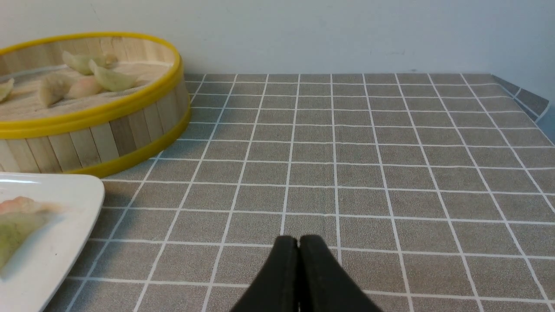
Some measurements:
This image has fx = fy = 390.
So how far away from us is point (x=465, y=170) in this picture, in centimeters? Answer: 37.1 centimetres
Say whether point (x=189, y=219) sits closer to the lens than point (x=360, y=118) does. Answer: Yes
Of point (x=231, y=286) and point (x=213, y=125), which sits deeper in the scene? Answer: Point (x=213, y=125)
